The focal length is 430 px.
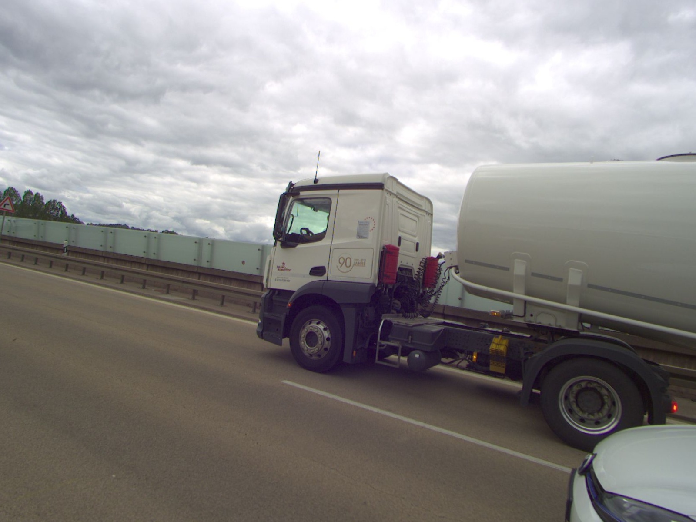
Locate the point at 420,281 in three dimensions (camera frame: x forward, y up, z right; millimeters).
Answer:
(6000, -279, 1008)

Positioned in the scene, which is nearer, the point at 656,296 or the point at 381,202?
the point at 656,296

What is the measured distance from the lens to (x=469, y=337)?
5801 mm

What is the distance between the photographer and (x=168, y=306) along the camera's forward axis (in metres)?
12.0

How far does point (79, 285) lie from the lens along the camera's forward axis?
1431 cm

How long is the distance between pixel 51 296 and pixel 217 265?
199 inches

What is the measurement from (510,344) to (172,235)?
13.5m

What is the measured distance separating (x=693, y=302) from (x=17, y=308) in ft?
36.2

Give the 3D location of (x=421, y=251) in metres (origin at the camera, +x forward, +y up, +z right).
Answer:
(6.02, 0.13, 1.02)

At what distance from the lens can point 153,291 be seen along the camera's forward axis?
48.8ft

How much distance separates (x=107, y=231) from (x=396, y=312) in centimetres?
1625

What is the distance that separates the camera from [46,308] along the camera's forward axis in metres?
8.99

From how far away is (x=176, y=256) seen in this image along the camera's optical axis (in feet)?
52.3

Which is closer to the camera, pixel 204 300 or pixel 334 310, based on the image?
pixel 334 310

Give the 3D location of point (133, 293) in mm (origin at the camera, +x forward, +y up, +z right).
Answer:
(13978, -1041, -7044)

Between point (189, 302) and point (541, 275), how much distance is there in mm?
10505

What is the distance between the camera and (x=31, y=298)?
10119mm

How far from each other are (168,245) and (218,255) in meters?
2.77

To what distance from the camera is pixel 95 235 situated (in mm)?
18658

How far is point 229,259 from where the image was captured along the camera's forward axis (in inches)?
574

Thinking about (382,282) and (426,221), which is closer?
(382,282)

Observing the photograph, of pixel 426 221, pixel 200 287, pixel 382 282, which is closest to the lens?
pixel 382 282

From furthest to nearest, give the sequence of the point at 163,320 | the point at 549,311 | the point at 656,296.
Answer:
the point at 163,320 → the point at 549,311 → the point at 656,296
